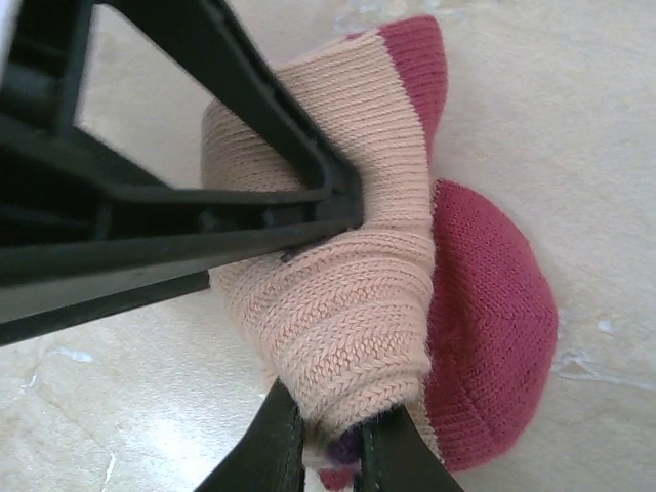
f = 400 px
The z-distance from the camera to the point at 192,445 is 123 millimetres.
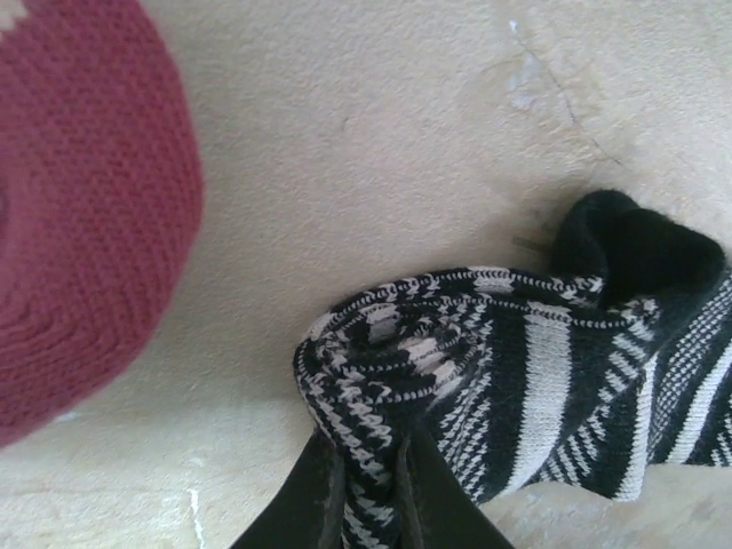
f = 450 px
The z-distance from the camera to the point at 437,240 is 103 millimetres.
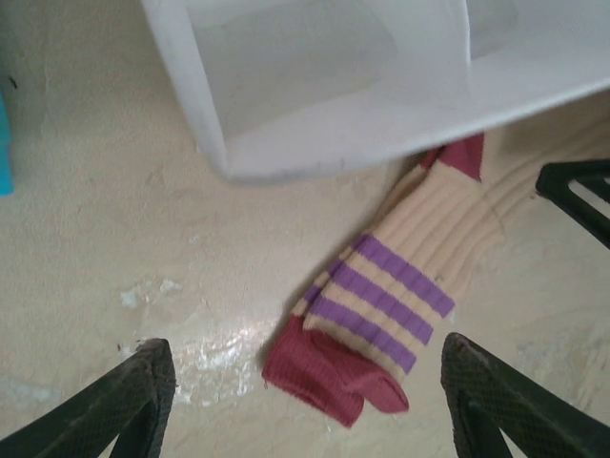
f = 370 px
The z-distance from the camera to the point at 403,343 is 247 millimetres.
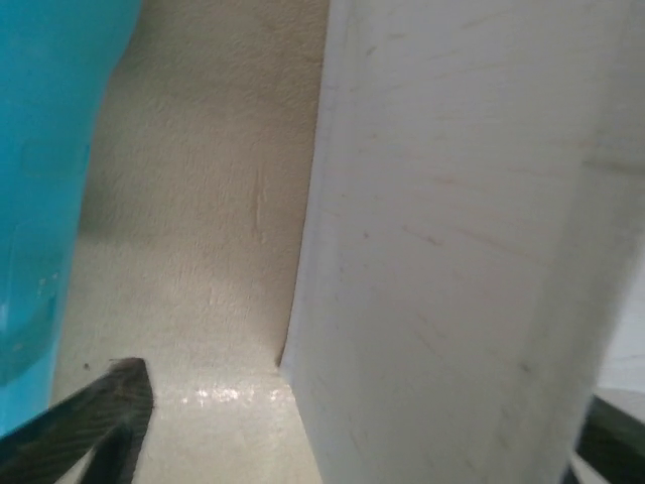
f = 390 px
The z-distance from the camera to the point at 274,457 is 162 millimetres.
